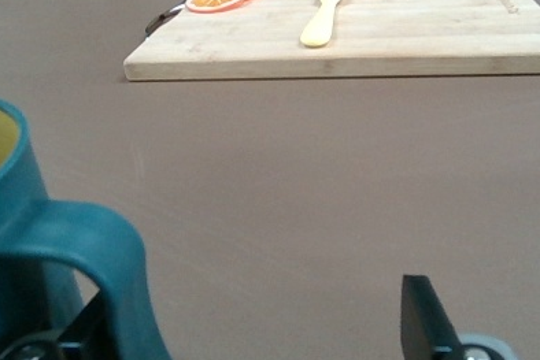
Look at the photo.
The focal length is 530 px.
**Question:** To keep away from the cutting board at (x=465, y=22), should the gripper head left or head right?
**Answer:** left

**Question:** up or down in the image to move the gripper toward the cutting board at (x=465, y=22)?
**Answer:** up

